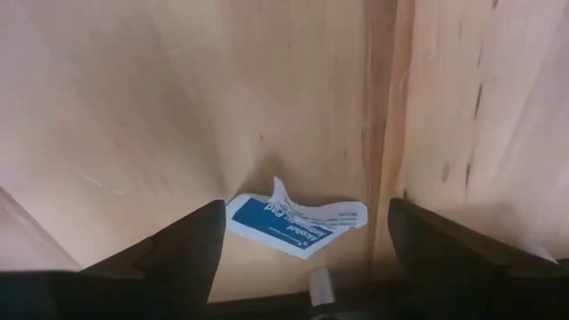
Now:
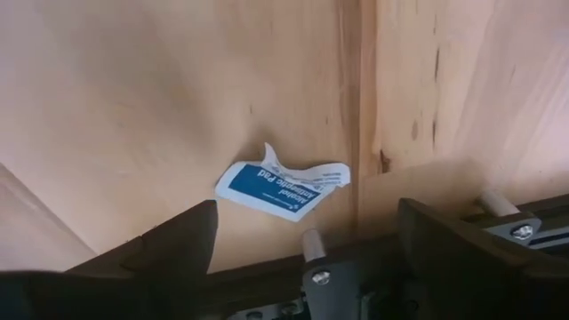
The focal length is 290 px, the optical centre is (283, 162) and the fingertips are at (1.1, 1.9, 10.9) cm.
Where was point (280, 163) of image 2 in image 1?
[290, 199]
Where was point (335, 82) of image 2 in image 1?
[358, 113]
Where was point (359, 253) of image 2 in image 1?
[372, 305]
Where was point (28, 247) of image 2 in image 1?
[15, 259]
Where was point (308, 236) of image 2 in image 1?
[316, 274]
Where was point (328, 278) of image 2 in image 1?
out of view
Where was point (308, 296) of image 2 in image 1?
out of view
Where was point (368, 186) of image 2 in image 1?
[387, 227]
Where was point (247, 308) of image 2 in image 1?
out of view
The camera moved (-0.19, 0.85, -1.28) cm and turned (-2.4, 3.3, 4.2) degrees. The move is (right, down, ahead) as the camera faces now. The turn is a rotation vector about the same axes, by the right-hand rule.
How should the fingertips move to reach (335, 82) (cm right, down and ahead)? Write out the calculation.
Match in image 1: (358, 113)
Lens distortion: small
With the camera's turn undone = (358, 113) rotated by (2.4, -3.3, -4.2) degrees = (337, 96)
Parallax in y = 96 - 82 = 14 px
Pixels from centre = 96 - 162 = -66 px
Depth = (focal length * move down - pixels from centre * move ahead) / parallax = (290 * 0.85 - (-66) * (-1.28)) / 14 = (246.5 - 84.48) / 14 = 162.02 / 14 = 11.6 cm
Right of the camera = (x - centre x) * depth / focal length = (335 - 283) * 11.6 / 290 = 2.1 cm
Down from the camera = (y - centre y) * depth / focal length = (82 - 162) * 11.6 / 290 = -3.2 cm
From the fingertips = (right, down, depth) - fingertips = (2.1, -3.2, 11.6) - (1.1, 1.9, 10.9) = (1.0, -5.1, 0.7) cm
Would closing now pinch that exact spot? no
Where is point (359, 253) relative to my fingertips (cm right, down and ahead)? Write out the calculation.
Match in image 1: (372, 305)
Lens distortion: small
With the camera's turn undone = (372, 305) rotated by (2.4, -3.3, -4.2) degrees = (362, 282)
Parallax in y = 282 - 253 = 29 px
Pixels from centre = 282 - 162 = 120 px
Depth = (focal length * move down - pixels from centre * move ahead) / parallax = (290 * 0.85 - 120 * (-1.28)) / 29 = (246.5 - (-153.6)) / 29 = 400.1 / 29 = 13.8 cm
Right of the camera = (x - centre x) * depth / focal length = (359 - 283) * 13.8 / 290 = 3.6 cm
Down from the camera = (y - centre y) * depth / focal length = (253 - 162) * 13.8 / 290 = 4.3 cm
From the fingertips = (right, down, depth) - fingertips = (3.6, 4.3, 13.8) - (1.1, 1.9, 10.9) = (2.5, 2.4, 2.9) cm
Would closing now pinch that exact spot? no
